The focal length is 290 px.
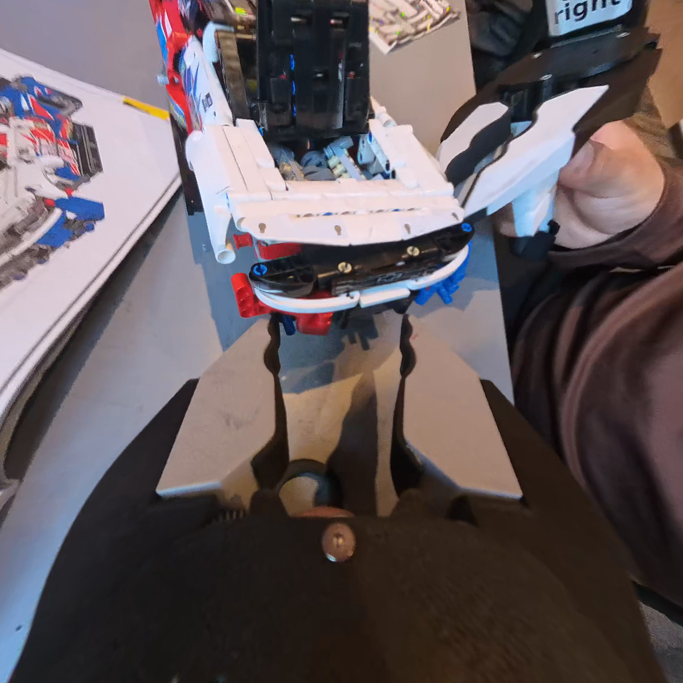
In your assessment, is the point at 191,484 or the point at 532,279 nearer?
the point at 191,484

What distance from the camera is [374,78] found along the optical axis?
30.6cm

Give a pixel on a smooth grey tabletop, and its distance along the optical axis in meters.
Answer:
(148,369), 0.163 meters

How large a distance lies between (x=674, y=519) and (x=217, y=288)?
376mm

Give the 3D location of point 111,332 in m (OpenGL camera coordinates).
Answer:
(-0.133, 0.005, -0.165)

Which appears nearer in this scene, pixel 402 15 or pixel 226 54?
pixel 226 54

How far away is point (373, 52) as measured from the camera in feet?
1.053

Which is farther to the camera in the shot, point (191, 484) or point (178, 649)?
point (191, 484)

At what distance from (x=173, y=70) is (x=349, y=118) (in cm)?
10.8

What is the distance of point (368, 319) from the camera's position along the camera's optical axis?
0.211 m

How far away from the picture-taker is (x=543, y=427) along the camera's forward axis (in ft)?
1.000

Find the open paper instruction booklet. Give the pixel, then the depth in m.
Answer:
[74,207], 0.175 m

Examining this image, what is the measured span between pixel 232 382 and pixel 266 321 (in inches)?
1.49

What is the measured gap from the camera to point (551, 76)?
0.541ft

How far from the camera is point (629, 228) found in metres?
0.220

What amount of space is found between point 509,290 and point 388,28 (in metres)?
0.347

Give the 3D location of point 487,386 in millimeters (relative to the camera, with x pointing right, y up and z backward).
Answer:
(45, -14, -88)

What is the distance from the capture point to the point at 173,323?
0.175 m

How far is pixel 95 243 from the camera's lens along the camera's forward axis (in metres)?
0.164
